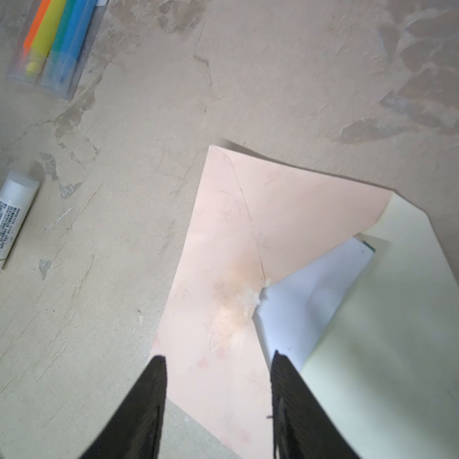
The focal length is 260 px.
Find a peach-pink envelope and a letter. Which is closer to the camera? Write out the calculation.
Peach-pink envelope: pixel (222, 238), depth ≈ 17.4 cm
Letter: pixel (305, 293), depth ≈ 14.9 cm
Depths: 14.9 < 17.4
Answer: letter
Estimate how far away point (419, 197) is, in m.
0.136
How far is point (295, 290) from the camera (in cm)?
15.1
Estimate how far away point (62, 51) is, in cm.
25.4
